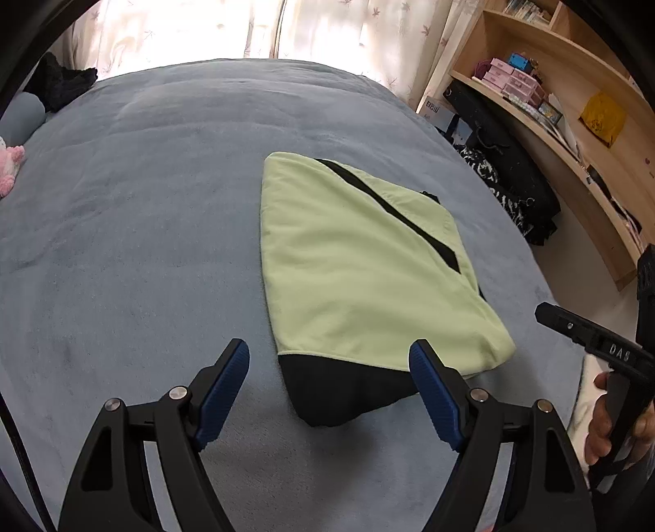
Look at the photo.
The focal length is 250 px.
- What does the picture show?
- A folded light green and black piece of fabric, likely clothing, lies on a blue-grey bed in front of black gripper jaws with blue pads.
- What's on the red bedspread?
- The bedspread is blue-grey, not red; a green and black folded cloth item is on it.
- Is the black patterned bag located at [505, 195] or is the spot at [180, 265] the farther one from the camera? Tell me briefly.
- The black patterned bag located at [505, 195], it's more distant.
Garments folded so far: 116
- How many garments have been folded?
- 116 garments
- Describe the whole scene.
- A wide-angle view looks over a bed with a blue-grey cover, where a folded green and black cloth item lies near the middle. Black gripper jaws with blue pads reach in from the bottom, and a hand holds another black device at the right. Pale curtains hang at the back, beside wooden shelves holding pink boxes and other items.
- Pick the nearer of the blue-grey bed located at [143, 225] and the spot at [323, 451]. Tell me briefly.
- The spot at [323, 451] is nearer.
